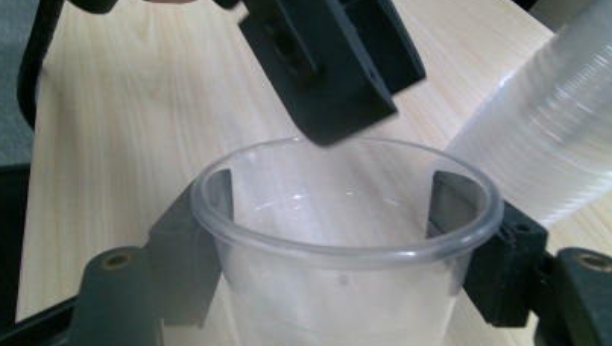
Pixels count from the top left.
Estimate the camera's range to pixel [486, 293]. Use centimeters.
7.9 centimeters
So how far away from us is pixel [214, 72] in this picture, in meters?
0.272 meters
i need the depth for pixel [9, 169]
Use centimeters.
36.7 centimeters
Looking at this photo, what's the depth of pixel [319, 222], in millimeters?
158 millimeters
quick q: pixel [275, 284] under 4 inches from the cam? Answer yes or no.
Yes
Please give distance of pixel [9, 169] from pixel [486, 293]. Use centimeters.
47.7 centimeters
